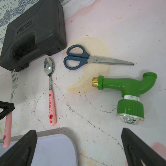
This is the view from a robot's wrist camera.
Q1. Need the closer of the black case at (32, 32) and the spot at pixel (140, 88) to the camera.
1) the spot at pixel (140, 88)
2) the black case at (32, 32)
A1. 1

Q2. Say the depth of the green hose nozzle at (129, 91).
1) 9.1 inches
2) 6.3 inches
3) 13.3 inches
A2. 2

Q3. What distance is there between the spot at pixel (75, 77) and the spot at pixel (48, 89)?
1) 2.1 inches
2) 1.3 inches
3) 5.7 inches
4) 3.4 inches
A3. 4

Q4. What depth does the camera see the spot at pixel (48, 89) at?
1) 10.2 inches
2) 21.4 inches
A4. 1

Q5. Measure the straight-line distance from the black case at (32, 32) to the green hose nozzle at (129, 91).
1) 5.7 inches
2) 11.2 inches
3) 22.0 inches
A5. 2

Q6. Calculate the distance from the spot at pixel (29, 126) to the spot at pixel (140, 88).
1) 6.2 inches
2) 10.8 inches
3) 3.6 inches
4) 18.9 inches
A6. 2

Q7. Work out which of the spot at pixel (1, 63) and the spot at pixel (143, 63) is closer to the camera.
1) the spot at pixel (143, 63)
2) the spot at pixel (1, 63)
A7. 1

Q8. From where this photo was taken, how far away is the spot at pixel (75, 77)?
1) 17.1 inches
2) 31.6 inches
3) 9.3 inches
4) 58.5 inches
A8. 3

